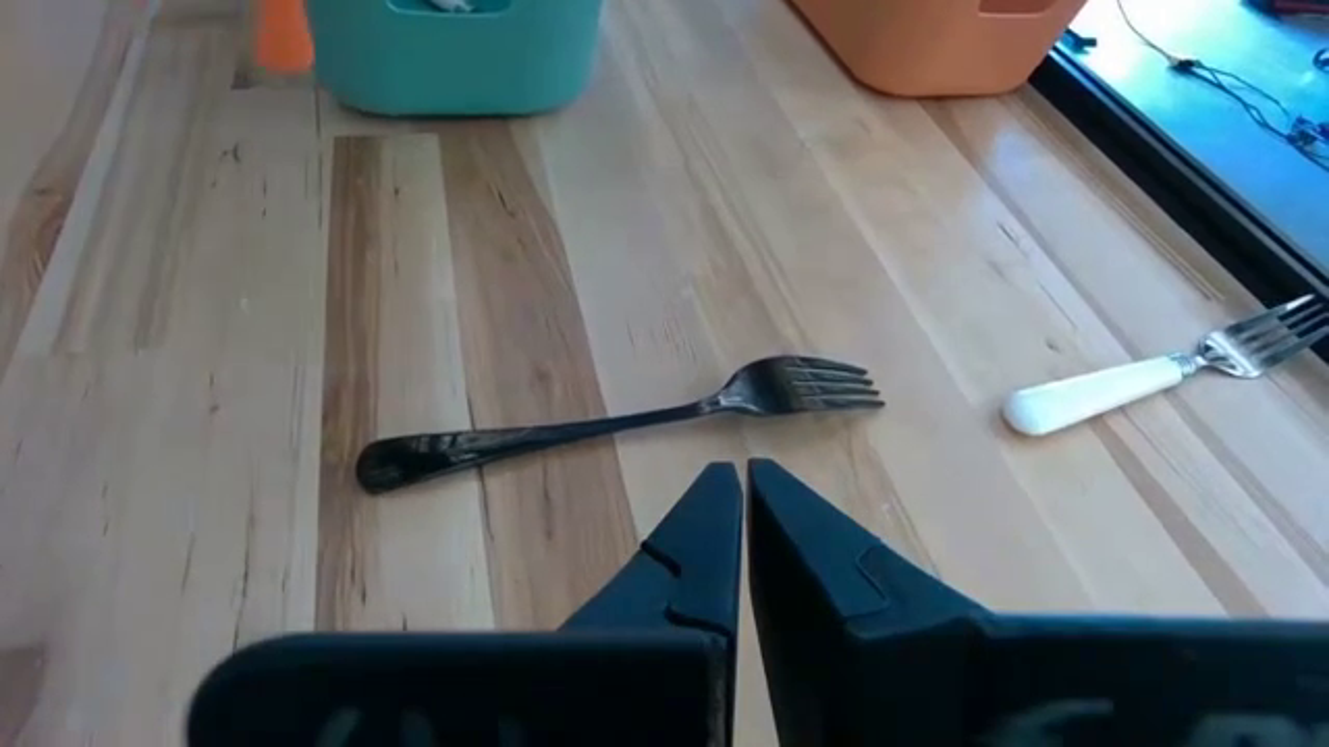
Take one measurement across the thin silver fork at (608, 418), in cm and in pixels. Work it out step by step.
True size: about 17.4 cm
Edge pixels: (358, 462), (865, 375)
Size in the image = sqrt((865 - 358)^2 + (462 - 375)^2) = 514 px
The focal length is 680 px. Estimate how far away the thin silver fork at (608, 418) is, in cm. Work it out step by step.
Depth = focal length * true size / size in the image = 680 * 17.4 / 514 = 23.0 cm
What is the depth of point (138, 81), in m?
0.30
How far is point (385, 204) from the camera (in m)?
0.27
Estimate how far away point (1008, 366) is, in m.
0.27
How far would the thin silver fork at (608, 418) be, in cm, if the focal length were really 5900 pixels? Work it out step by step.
Depth = focal length * true size / size in the image = 5900 * 17.4 / 514 = 199.7 cm
